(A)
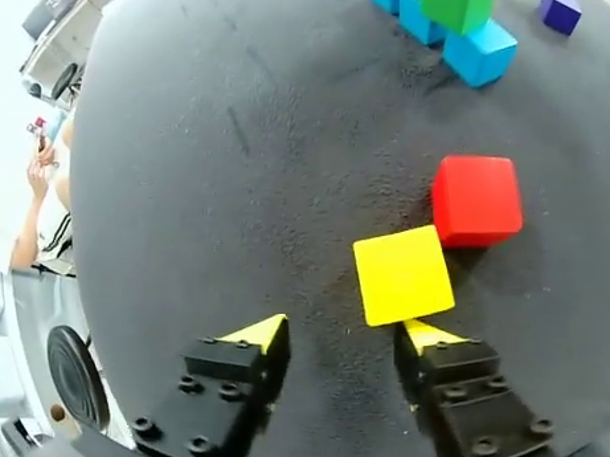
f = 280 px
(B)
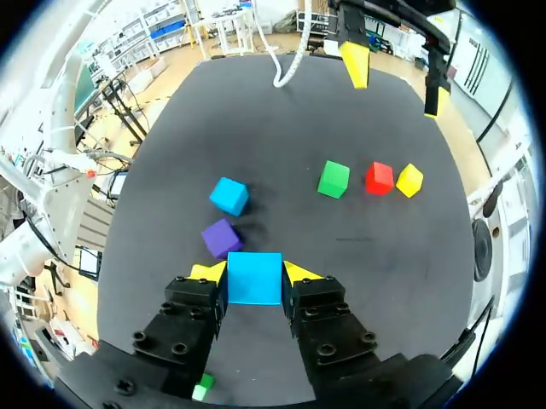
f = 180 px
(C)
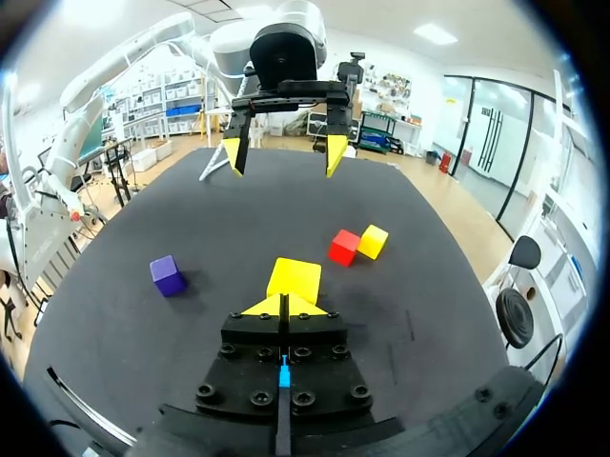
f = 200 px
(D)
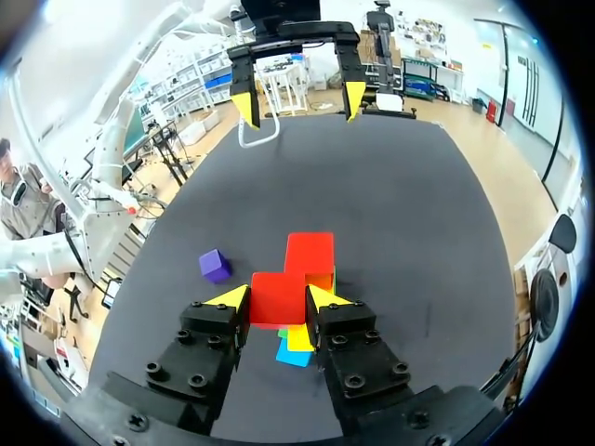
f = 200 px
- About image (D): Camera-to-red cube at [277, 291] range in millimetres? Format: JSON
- {"value_mm": 97}
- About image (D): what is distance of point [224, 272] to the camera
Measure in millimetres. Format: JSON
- {"value_mm": 243}
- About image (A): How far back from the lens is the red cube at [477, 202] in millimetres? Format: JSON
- {"value_mm": 89}
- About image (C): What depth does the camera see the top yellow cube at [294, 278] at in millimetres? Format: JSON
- {"value_mm": 145}
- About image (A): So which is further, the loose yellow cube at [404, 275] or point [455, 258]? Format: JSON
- {"value": "point [455, 258]"}
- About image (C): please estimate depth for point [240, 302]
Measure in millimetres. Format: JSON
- {"value_mm": 195}
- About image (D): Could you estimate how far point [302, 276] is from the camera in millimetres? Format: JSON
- {"value_mm": 102}
